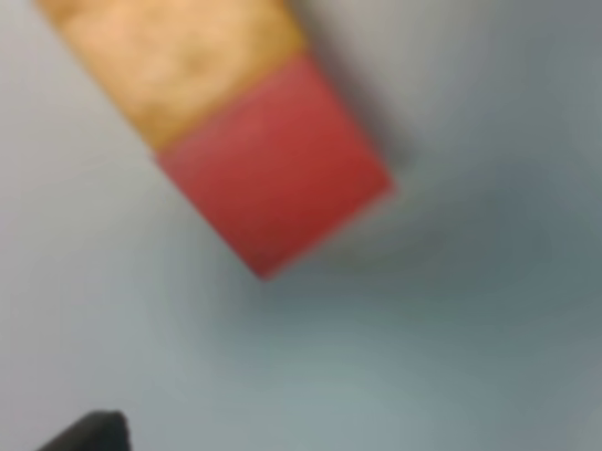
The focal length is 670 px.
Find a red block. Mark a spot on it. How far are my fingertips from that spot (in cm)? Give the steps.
Where the fingertips would meet: at (370, 433), depth ≈ 12.0 cm
Red block: at (281, 166), depth ≈ 15.8 cm
Ahead = object depth - fingertip depth = 15.8 - 12.0 = 3.8 cm
Right of the fingertips ≈ -2.0 cm
Down from the fingertips ≈ -5.3 cm
Straight-line distance = √(ahead² + right² + down²) = √(3.8² + (-2.0)² + (-5.3)²) = 6.8 cm
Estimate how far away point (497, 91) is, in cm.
19.1
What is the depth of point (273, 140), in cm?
15.6
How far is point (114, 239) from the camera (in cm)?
20.5
